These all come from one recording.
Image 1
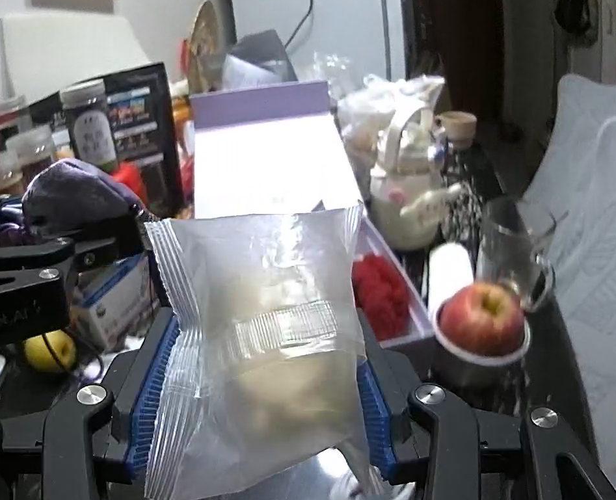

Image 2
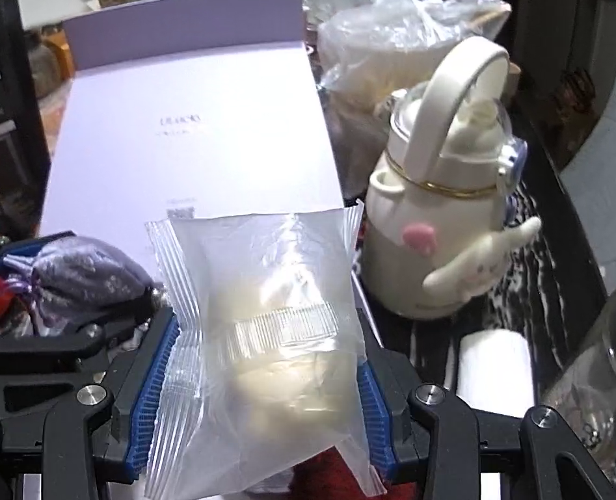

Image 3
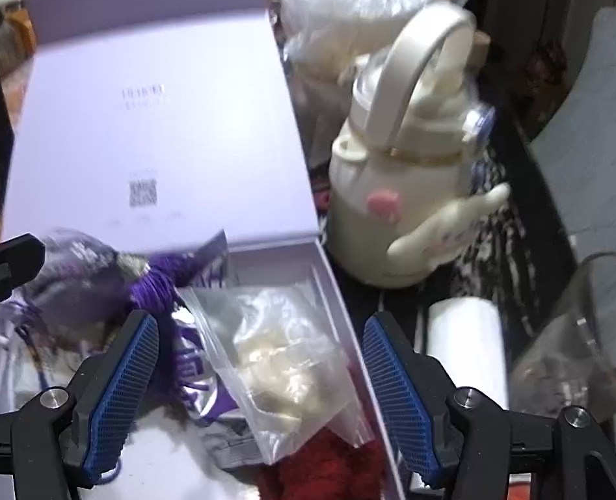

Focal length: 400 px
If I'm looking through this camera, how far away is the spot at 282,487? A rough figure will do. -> About 17cm.
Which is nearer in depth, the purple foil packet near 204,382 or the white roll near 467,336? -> The purple foil packet.
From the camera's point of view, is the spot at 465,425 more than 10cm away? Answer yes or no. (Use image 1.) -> No.
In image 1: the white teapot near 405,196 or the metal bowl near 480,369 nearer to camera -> The metal bowl.
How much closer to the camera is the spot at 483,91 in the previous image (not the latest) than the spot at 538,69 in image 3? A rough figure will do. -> 163cm.
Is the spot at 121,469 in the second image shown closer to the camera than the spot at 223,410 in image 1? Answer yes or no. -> Yes.
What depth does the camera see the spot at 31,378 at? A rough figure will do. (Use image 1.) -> About 35cm.
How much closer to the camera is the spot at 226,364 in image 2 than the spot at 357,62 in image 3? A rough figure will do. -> 14cm.
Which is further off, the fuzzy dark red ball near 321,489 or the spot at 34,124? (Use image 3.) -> The spot at 34,124.
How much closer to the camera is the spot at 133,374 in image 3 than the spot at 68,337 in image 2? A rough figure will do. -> 4cm.
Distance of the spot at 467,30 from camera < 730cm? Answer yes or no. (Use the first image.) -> Yes.
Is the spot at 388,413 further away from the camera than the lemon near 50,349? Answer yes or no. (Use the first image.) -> No.
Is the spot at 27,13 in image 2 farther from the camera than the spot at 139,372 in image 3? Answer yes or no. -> Yes.
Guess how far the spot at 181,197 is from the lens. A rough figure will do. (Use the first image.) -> About 59cm.
